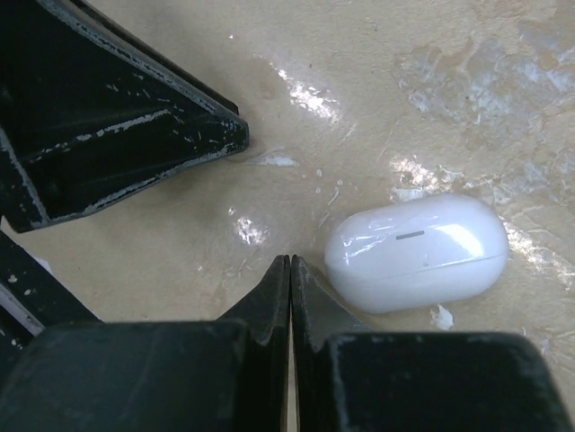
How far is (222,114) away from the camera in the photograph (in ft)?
0.437

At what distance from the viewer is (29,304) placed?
19.3cm

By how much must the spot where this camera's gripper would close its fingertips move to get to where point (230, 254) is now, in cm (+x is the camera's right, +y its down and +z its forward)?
(-2.9, -0.3, 1.7)

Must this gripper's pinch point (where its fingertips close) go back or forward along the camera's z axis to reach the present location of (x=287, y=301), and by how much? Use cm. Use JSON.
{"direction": "back", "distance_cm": 5.1}

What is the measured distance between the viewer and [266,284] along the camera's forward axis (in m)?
0.107

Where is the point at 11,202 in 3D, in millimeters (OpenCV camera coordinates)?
(-82, -5, 101)

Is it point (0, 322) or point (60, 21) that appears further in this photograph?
point (0, 322)

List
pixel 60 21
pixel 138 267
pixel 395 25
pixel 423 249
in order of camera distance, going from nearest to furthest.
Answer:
pixel 60 21, pixel 423 249, pixel 395 25, pixel 138 267

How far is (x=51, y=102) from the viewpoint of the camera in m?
0.103

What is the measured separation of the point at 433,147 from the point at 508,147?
0.029 m

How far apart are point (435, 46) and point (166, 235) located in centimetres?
14.8

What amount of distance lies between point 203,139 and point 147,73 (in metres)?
0.030

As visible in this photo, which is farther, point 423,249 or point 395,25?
point 395,25

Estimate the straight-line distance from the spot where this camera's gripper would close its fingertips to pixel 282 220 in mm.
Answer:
22

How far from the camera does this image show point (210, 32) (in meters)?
0.166

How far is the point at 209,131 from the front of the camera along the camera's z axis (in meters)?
0.134

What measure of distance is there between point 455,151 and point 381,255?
5.6cm

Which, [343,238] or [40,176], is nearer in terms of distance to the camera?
[40,176]

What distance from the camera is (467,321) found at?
5.70 inches

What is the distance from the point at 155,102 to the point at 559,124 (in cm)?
15.1

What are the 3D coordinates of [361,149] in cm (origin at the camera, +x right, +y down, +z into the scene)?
(2.9, -3.1, 15.3)

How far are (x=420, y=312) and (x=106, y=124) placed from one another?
138 millimetres

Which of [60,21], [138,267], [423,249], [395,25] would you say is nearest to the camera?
[60,21]

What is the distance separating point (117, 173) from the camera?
0.407 ft

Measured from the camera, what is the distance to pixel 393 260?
0.416 feet

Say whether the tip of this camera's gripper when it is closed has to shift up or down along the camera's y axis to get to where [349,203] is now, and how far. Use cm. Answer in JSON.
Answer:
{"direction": "up", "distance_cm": 2.6}

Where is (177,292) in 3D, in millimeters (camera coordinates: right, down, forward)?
(-57, 35, 172)
